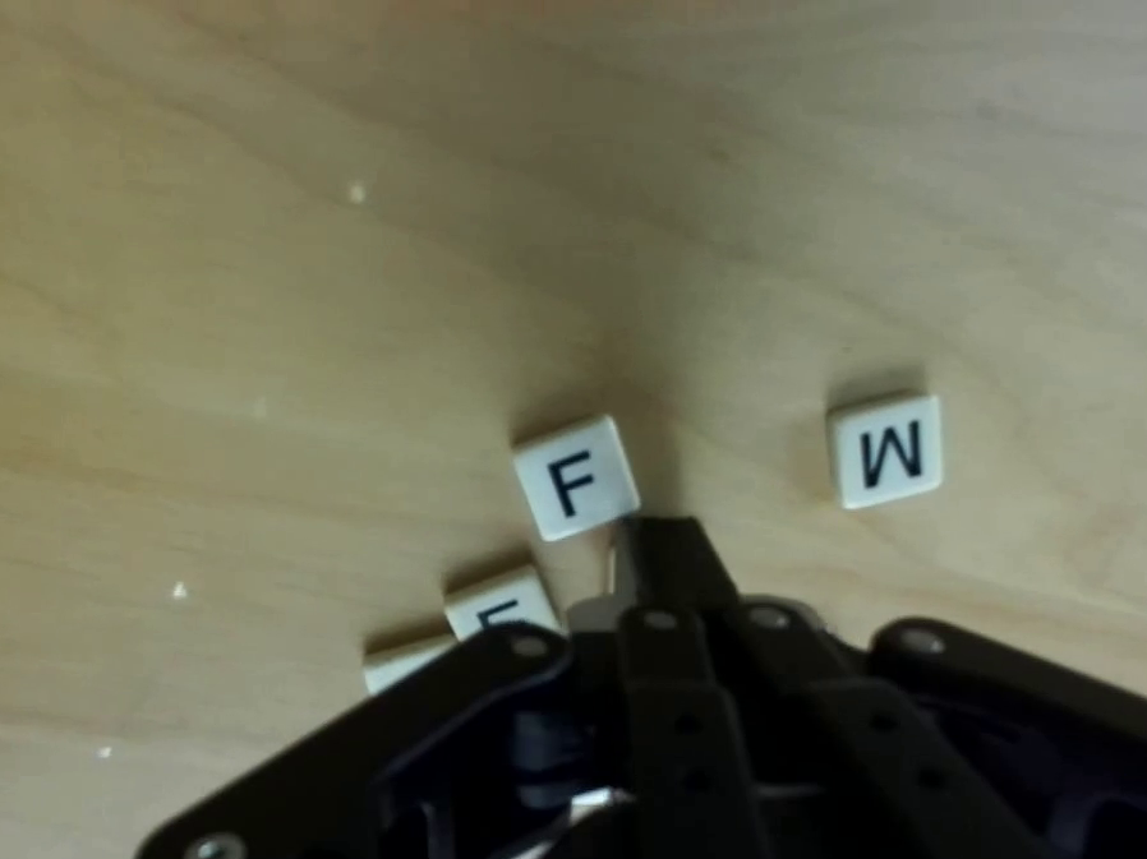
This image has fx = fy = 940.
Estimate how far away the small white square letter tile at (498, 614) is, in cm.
18.2
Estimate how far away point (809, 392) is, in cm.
16.8
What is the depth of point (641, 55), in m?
0.144
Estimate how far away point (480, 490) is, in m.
0.169
